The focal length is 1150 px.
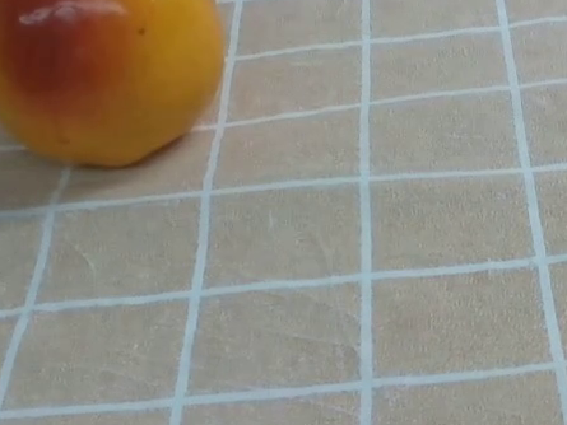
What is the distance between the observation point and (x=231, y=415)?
27.8 centimetres

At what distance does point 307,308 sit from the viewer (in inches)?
11.76

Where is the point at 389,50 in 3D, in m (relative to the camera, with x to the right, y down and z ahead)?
(0.035, -0.054, 0.382)

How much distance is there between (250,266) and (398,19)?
12.4 centimetres

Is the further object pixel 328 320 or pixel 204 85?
pixel 204 85

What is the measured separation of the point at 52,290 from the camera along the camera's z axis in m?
0.326

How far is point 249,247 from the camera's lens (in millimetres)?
321

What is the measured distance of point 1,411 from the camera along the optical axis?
29.6cm

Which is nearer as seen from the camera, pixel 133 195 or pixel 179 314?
pixel 179 314

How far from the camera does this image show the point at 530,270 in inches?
11.40

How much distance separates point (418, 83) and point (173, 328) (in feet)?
0.382

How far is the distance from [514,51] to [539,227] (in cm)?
8.4

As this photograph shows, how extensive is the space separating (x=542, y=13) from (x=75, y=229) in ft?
0.548

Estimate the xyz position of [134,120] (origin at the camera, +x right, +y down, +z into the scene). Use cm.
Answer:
(-4.3, -2.7, 34.2)

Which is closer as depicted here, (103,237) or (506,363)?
(506,363)

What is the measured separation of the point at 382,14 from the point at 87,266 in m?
0.141

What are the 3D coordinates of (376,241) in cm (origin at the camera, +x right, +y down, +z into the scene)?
(2.5, 0.8, 31.0)

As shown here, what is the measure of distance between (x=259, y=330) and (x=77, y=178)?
0.313 feet

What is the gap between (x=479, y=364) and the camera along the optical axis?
0.891 feet

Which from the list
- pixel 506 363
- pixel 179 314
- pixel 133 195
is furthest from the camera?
pixel 133 195

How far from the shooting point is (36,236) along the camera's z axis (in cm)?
34.5

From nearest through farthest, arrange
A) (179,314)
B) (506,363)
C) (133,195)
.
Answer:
(506,363) → (179,314) → (133,195)

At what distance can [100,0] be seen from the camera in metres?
0.323
